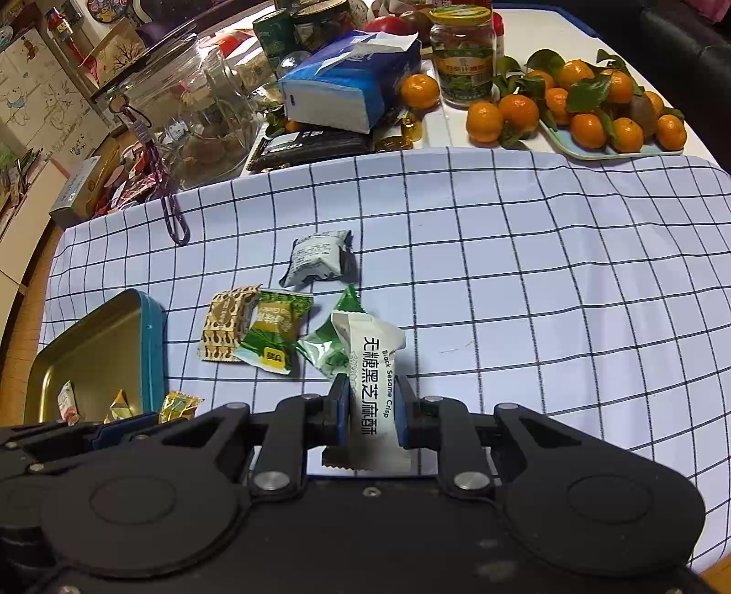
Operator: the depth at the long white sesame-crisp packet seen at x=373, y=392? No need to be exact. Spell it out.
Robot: five inches
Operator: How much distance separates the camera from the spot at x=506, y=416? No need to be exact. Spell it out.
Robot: three inches
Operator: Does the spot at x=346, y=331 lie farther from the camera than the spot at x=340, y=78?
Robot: nope
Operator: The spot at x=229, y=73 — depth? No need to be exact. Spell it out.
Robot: thirteen inches
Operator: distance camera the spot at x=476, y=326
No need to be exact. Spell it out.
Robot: nine inches
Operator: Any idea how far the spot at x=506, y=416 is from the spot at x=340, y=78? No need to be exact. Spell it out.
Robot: thirteen inches
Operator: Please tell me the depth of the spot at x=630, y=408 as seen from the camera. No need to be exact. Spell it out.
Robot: seven inches
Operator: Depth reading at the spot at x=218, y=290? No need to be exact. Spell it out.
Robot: twelve inches
